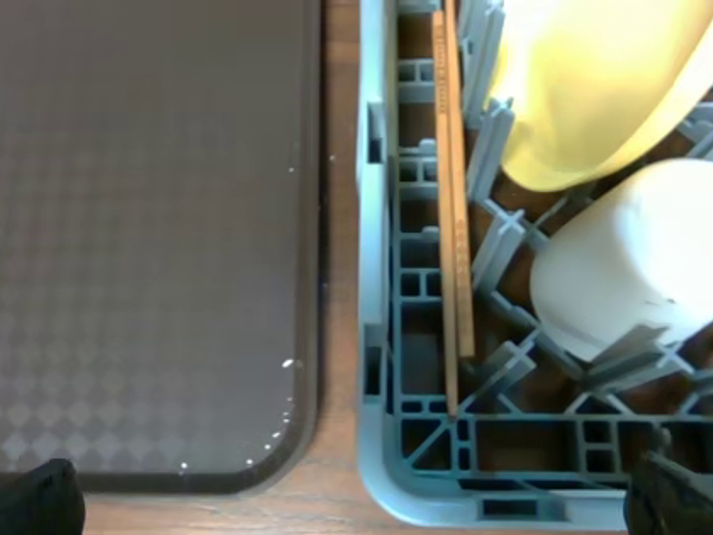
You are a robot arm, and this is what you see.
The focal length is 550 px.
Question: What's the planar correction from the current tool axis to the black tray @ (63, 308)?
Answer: You'd move 16.2 cm to the left and 6.2 cm down.

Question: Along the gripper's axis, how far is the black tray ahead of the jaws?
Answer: I'd say 21.3 cm.

